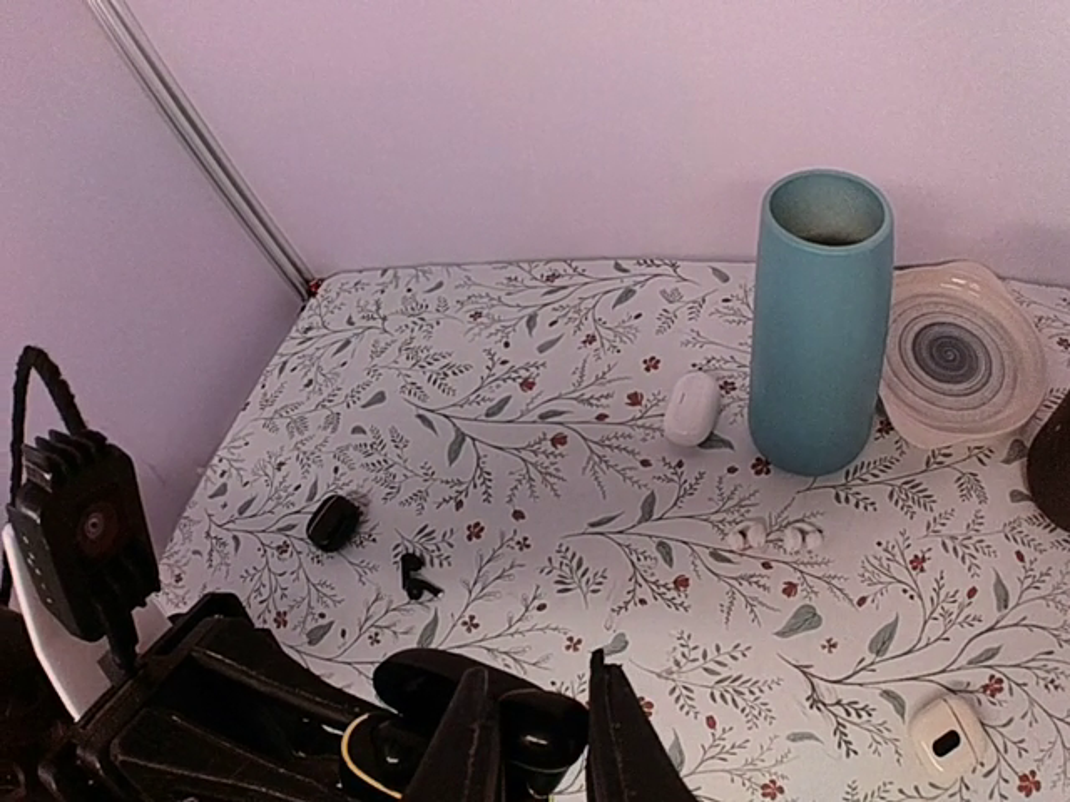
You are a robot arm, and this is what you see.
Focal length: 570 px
The estimated width of the small white pebble-shaped case @ 692,410 is 0.040 meters.
The white dish @ 963,380 and the tall matte blue cylindrical vase @ 823,284 are 0.247 meters apart.
The tall matte blue cylindrical vase @ 823,284 appears at a camera distance of 0.253 meters.
Straight-line distance, the small white pebble-shaped case @ 692,410 to the matte floral-printed table cover @ 477,400: 0.210 meters.
